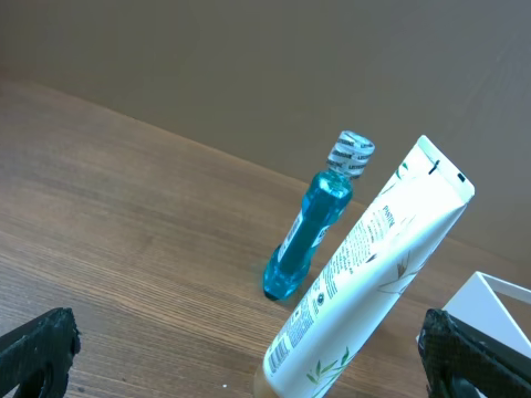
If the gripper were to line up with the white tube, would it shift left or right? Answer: right
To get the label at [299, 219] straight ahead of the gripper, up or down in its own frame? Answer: down
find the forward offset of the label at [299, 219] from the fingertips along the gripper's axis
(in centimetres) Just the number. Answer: 21.9
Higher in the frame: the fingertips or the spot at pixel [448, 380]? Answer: the fingertips
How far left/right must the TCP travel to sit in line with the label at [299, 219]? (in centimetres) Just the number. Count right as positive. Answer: 4.6
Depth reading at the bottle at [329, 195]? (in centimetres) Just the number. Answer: 30.3
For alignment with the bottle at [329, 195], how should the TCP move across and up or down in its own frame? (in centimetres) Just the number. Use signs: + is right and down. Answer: 6.7, 5.7
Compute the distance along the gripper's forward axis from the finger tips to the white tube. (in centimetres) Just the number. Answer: 8.2
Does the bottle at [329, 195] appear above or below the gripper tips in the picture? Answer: above
